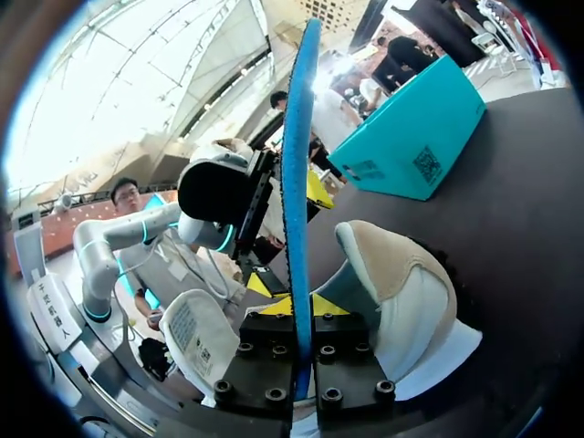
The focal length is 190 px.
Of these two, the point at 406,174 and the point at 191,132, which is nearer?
the point at 406,174

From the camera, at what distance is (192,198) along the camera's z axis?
7.06 inches

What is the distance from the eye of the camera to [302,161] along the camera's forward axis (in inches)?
2.39

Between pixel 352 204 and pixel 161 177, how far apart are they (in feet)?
21.457

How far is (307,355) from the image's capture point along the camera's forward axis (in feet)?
0.235

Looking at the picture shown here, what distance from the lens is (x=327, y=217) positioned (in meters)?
0.656

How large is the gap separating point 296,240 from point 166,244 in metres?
1.087

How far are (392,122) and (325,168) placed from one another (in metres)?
2.958

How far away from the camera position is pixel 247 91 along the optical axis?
5.111m

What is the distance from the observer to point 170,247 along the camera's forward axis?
2.777 ft

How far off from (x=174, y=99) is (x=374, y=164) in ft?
18.725

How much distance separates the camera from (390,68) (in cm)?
315.4

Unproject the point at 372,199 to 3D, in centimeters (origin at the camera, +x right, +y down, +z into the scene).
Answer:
(15.9, -6.0, 43.4)

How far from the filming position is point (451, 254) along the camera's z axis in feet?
0.496

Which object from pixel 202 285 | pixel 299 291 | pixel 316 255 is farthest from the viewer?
pixel 202 285

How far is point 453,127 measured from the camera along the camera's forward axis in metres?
0.216

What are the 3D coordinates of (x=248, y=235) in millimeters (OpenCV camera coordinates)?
(-67, 13, 221)

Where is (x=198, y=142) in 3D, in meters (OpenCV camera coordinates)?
(-3.600, -2.751, 5.326)

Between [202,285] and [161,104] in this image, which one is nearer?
[202,285]

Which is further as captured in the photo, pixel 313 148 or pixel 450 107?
pixel 313 148

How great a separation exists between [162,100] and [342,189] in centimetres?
535.4

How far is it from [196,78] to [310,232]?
5.623 m

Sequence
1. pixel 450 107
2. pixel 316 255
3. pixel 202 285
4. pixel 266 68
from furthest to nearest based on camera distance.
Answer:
1. pixel 266 68
2. pixel 202 285
3. pixel 316 255
4. pixel 450 107
